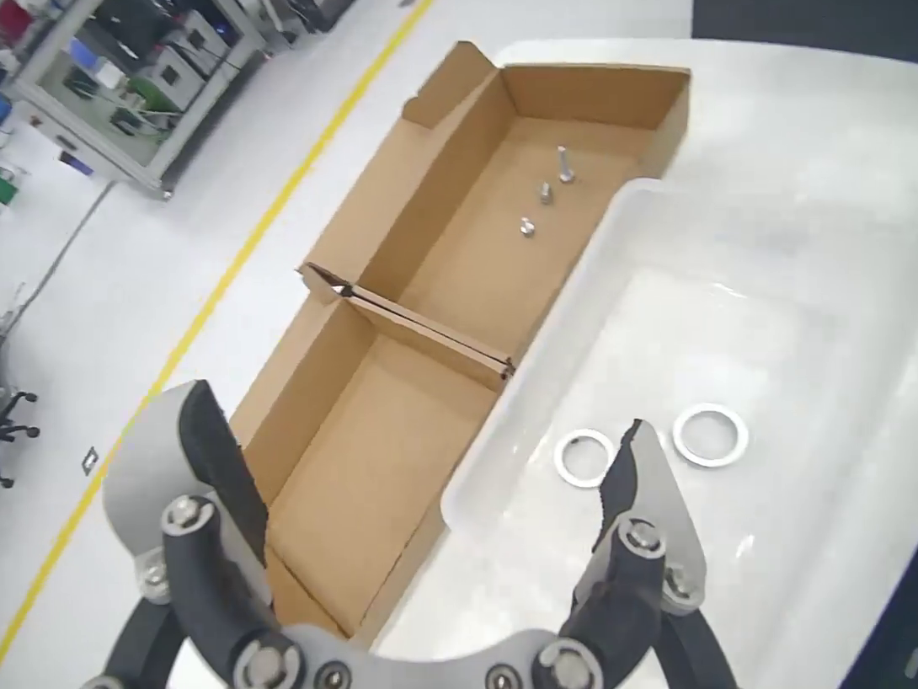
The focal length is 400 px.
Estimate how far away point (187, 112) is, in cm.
241.7
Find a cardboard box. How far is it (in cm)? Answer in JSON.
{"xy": [455, 200], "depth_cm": 49.2}
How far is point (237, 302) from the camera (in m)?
1.86
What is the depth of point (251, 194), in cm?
210.2
